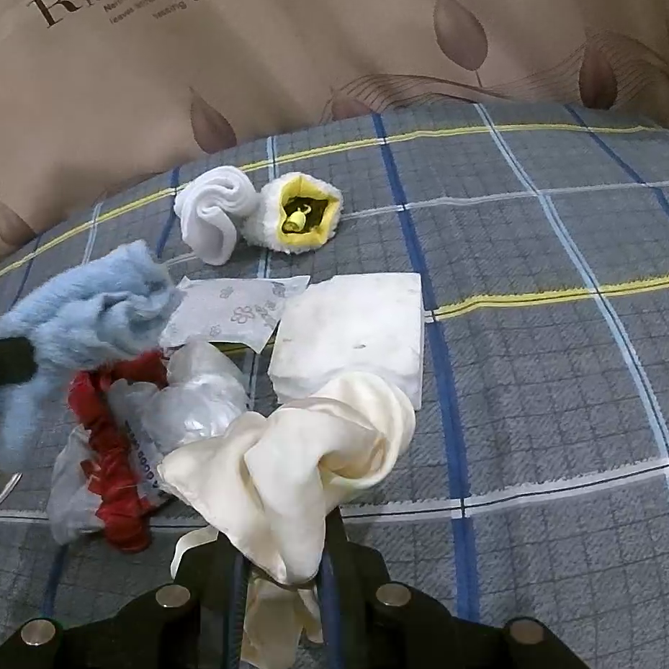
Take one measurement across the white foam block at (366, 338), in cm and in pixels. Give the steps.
True span ≈ 7.1 cm
Opposite edges: (276, 335), (422, 341)
Apparent span = √((422 - 276)² + (341 - 335)²) = 146 px
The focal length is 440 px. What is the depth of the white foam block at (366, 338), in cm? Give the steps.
Depth = focal length · true span / apparent span = 440 · 7.1 / 146 = 21.4 cm
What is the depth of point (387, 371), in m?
0.189
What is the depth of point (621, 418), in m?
0.162
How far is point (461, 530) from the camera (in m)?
0.165
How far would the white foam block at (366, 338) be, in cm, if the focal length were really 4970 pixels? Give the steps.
Depth = focal length · true span / apparent span = 4970 · 7.1 / 146 = 241.7 cm
